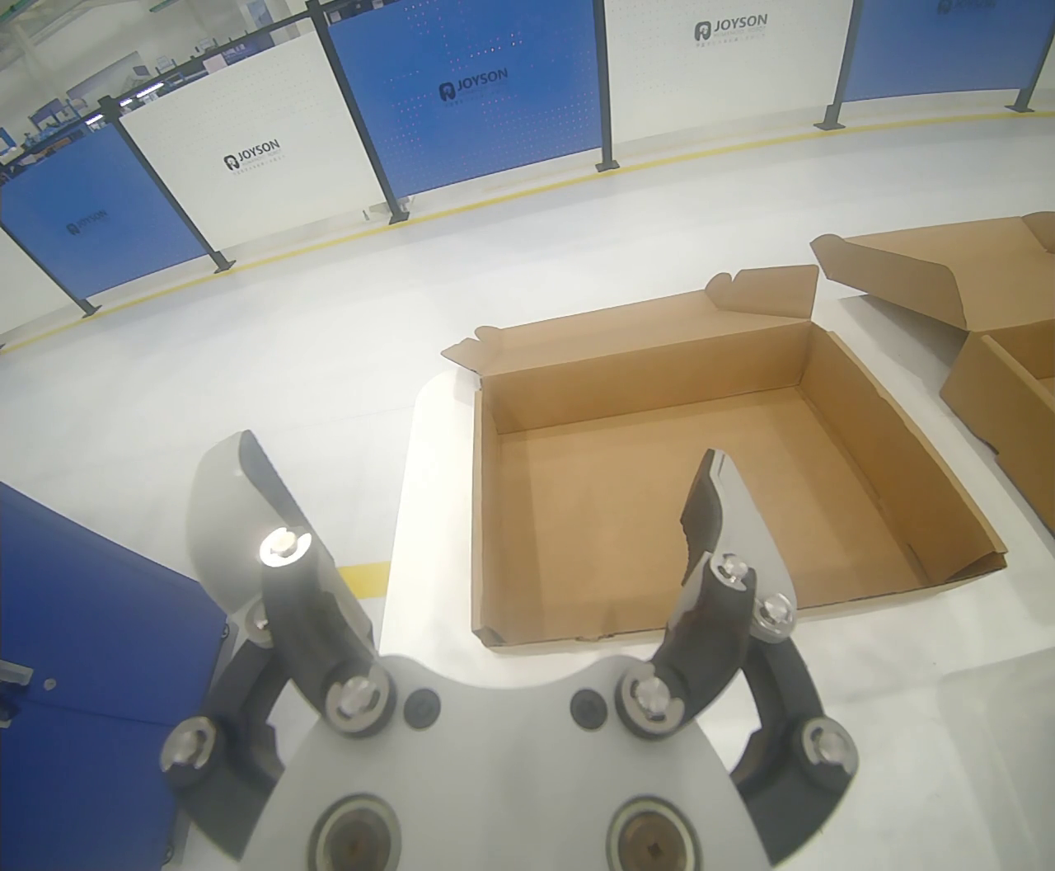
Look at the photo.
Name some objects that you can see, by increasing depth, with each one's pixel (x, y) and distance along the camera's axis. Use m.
1. open cardboard box: [593, 432]; 0.399 m
2. white partition panel: [675, 65]; 2.190 m
3. blue partition panel: [446, 91]; 2.277 m
4. white partition panel: [264, 143]; 2.472 m

